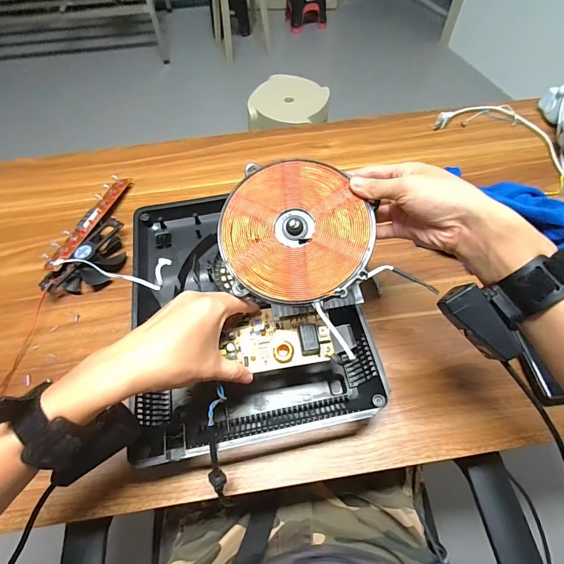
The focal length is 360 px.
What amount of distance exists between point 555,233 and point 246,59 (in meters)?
2.34

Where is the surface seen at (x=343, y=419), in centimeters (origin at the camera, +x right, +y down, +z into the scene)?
(6.3, 14.1, 36.5)

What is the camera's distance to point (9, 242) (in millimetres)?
583

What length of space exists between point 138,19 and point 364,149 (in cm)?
214.8

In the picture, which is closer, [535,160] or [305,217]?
[305,217]

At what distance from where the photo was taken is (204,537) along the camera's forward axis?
0.47m

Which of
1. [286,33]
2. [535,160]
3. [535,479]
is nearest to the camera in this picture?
[535,479]

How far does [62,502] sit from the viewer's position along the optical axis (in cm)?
37.3

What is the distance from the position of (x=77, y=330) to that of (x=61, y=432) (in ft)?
0.87

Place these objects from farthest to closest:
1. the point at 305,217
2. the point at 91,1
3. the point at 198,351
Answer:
the point at 91,1
the point at 305,217
the point at 198,351

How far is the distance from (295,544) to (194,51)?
102.77 inches

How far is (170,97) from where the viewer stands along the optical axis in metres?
2.22

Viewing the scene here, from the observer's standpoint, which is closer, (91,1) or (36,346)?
(36,346)

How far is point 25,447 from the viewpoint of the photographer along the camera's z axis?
0.788 feet

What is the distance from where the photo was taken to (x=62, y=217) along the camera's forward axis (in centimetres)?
61.5

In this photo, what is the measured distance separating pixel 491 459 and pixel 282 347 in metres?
0.32

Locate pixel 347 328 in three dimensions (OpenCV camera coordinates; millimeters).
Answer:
(69, 49, 373)

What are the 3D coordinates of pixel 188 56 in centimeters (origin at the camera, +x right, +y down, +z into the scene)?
(-59.0, -143.1, 225.7)

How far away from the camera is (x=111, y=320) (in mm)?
489

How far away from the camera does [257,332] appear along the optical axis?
0.39 metres

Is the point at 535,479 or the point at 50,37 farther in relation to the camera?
the point at 50,37

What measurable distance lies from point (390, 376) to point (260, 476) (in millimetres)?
190

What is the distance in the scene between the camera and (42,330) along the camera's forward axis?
48.2cm
